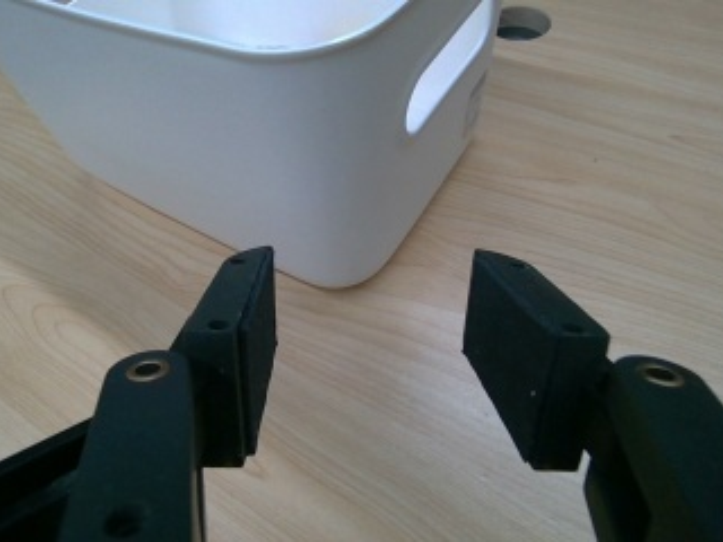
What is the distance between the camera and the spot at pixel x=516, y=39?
About 39.0 cm from the camera.
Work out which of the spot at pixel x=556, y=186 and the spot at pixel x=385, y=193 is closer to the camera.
The spot at pixel x=385, y=193, by the look of it.
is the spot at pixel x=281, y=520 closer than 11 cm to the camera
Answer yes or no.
No
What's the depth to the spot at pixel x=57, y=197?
Maybe 32.5 cm.
